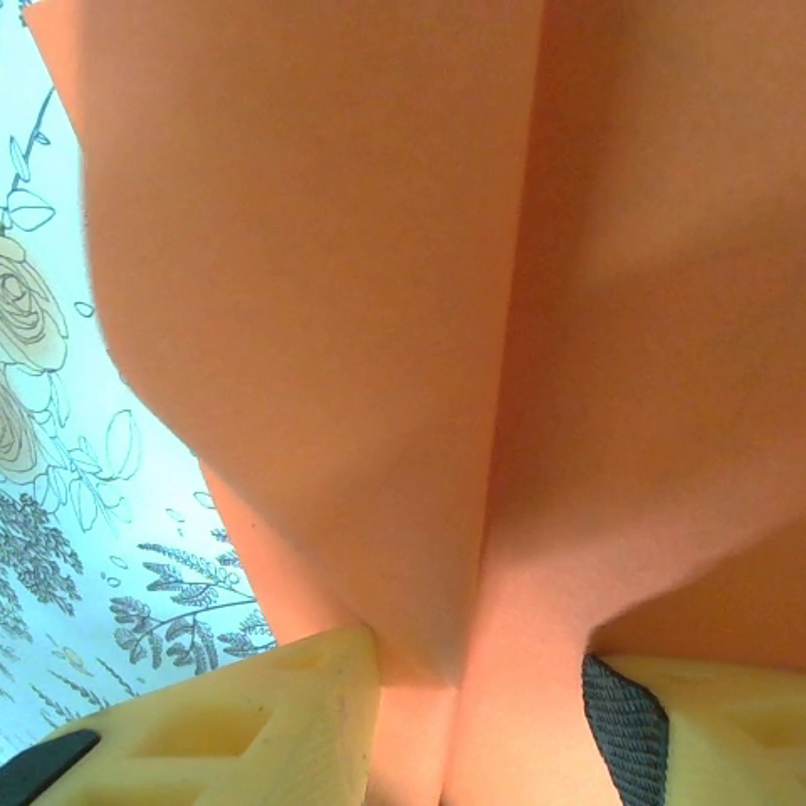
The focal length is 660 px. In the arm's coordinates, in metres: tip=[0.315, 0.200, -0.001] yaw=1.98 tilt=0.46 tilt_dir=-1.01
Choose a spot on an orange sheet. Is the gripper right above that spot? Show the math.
Orange sheet: pixel (743, 205)
Where the gripper would land: (509, 650)
Error right in the picture ≈ 0.022 m
Error up in the picture ≈ 0.063 m
Picture right, in the arm's axes = (cos(yaw), sin(yaw)) = (cos(1.98), sin(1.98)) = (-0.398, 0.917)
Picture up, in the arm's axes = (-sin(yaw), cos(yaw)) = (-0.917, -0.398)
Move = error right · picture right + error up · picture up = 0.022 · (-0.398, 0.917) + 0.063 · (-0.917, -0.398) = (-0.067, -0.005) m
New position = tip + move = (0.315, 0.200) + (-0.067, -0.005) = (0.248, 0.195) m
Length of the move = √((-0.067)² + (-0.005)²) = 0.067 m
Lined up (within 0.02 m)? 0.067 ≥ 0.02, so no
